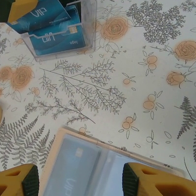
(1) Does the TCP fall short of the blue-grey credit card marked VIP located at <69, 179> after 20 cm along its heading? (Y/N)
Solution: N
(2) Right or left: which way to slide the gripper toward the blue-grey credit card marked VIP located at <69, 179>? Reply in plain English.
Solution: That's left.
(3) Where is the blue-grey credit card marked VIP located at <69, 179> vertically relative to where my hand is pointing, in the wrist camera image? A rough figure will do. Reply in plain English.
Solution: I'd say 12 cm down.
